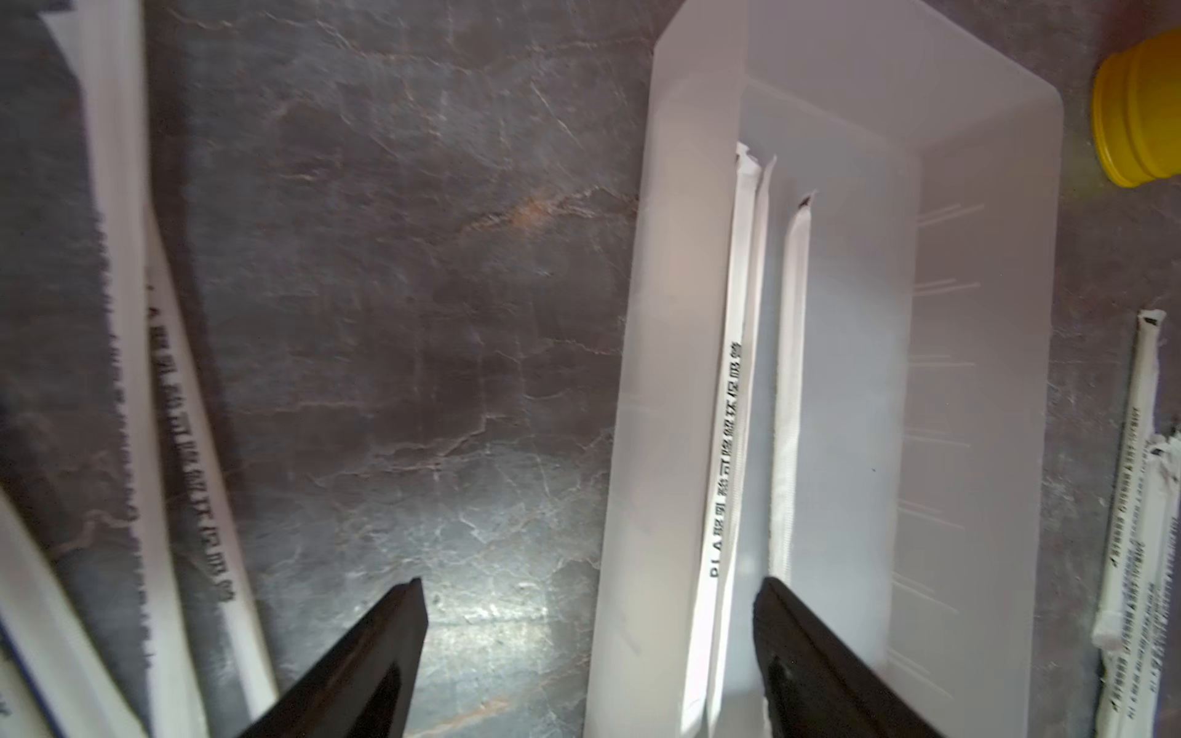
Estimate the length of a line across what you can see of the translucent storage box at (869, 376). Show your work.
True span ≈ 18.1 cm
Edges: (623, 361), (1044, 387)
Apparent span = sqrt((1044 - 623)^2 + (387 - 361)^2) = 422 px
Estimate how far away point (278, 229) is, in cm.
12.7
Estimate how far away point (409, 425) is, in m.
0.140
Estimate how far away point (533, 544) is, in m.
0.154
